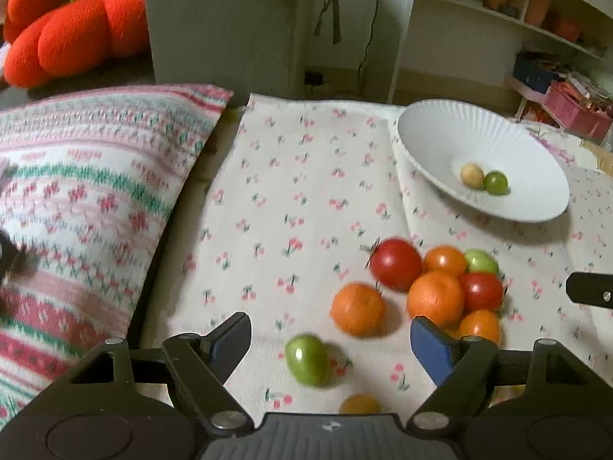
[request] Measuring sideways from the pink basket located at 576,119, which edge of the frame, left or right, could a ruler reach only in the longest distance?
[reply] left
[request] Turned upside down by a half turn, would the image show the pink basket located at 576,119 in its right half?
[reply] no
